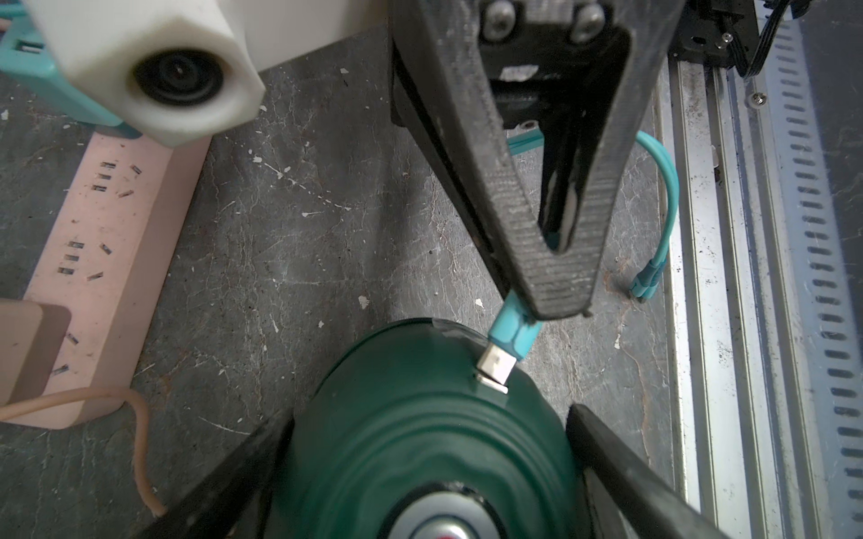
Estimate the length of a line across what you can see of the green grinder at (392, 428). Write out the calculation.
True size ≈ 7.0 cm
Opposite edges: (294, 428), (562, 428)
Size in pixels = 562 - 294 = 268 px
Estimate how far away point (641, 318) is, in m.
0.195
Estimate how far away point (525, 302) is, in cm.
6.5
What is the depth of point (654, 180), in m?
0.218
